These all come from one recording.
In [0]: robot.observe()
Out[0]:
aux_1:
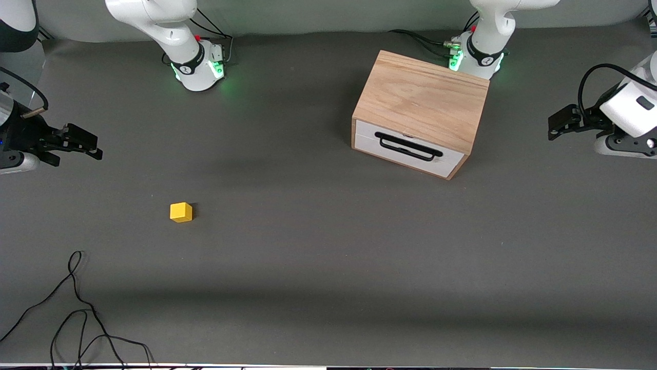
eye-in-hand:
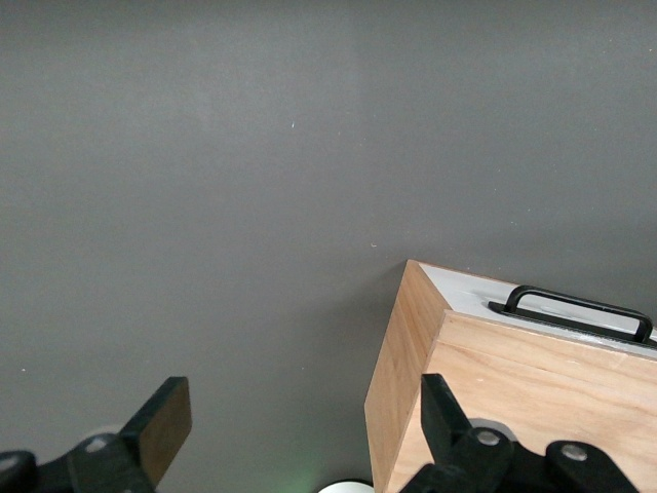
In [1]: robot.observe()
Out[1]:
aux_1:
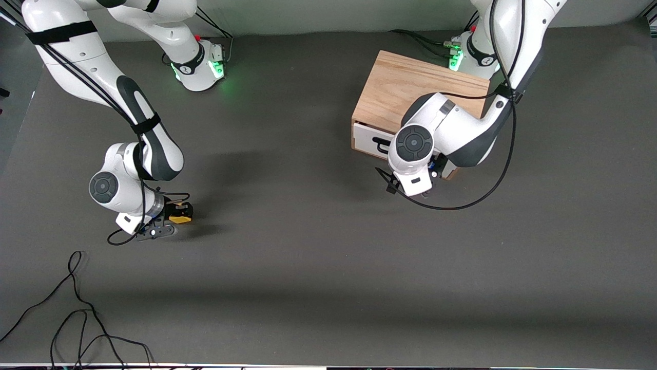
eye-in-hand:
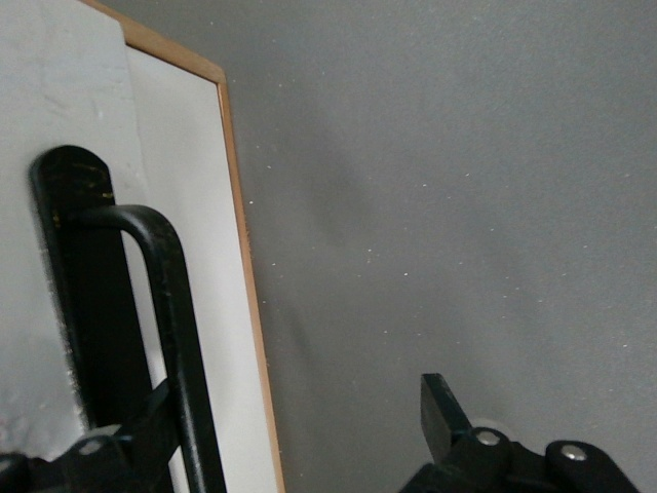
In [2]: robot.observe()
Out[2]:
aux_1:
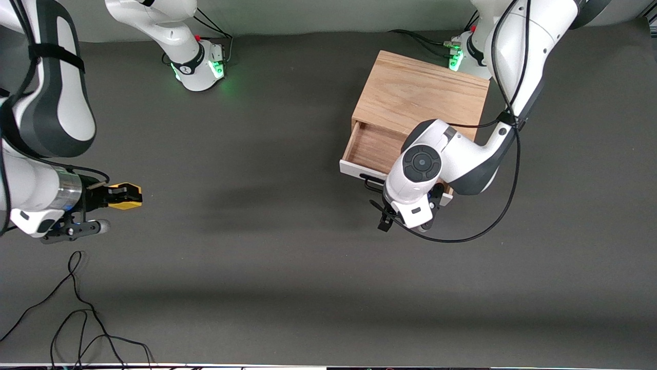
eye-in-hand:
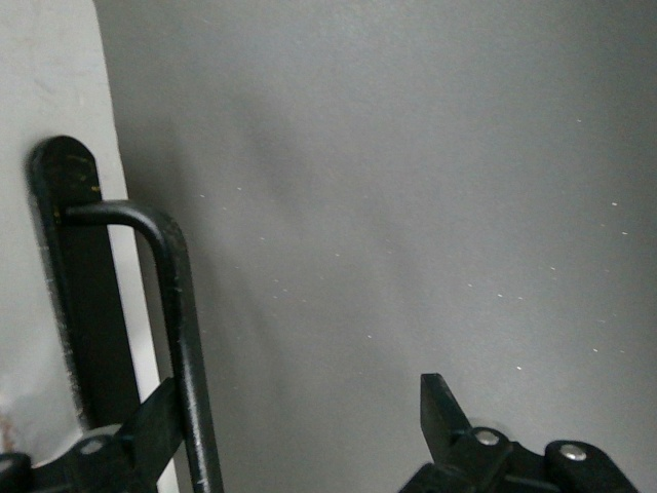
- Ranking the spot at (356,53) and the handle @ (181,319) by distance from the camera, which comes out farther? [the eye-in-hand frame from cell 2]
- The spot at (356,53)
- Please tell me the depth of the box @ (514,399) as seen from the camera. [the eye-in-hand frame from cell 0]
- About 40.9 centimetres
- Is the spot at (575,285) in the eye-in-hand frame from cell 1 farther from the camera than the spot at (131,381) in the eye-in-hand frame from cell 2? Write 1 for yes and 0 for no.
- 1
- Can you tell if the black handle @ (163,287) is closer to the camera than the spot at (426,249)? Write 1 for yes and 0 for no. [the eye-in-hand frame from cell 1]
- 1
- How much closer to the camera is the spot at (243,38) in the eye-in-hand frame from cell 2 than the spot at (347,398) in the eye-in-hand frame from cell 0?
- 39.6 centimetres
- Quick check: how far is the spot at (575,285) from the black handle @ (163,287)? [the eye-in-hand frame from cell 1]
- About 23.8 centimetres
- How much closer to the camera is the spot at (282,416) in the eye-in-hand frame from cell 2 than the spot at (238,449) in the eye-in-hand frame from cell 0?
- 36.2 centimetres
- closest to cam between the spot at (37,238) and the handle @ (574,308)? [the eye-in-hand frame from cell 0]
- The handle @ (574,308)
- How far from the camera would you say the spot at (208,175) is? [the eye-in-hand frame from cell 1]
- About 25.3 centimetres
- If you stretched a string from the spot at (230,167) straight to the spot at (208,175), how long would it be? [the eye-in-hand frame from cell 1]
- About 3.0 centimetres
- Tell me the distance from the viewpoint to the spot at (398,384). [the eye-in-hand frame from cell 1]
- About 28.6 centimetres
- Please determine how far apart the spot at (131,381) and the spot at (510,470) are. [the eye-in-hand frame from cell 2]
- About 13.9 centimetres
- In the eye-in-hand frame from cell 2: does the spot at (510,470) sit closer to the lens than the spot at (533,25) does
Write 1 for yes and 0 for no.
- 1
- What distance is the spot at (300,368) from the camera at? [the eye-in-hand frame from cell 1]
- About 30.4 centimetres
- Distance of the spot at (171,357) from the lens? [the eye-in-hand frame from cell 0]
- About 63.9 centimetres
